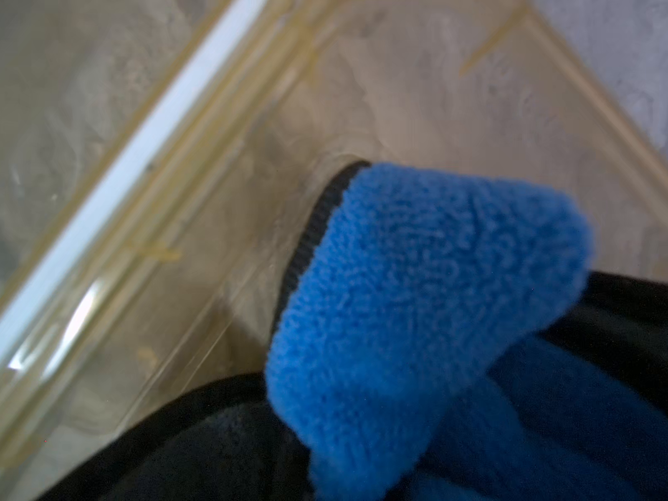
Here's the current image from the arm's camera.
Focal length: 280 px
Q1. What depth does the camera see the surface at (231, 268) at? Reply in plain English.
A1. The surface at (231, 268) appears at a camera distance of 10.5 cm.

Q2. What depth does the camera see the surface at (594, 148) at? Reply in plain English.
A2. The surface at (594, 148) appears at a camera distance of 12.0 cm.

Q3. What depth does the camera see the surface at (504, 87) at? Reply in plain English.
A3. The surface at (504, 87) appears at a camera distance of 11.3 cm.

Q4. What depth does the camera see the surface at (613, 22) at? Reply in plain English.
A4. The surface at (613, 22) appears at a camera distance of 11.7 cm.

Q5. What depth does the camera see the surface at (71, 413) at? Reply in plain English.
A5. The surface at (71, 413) appears at a camera distance of 10.1 cm.

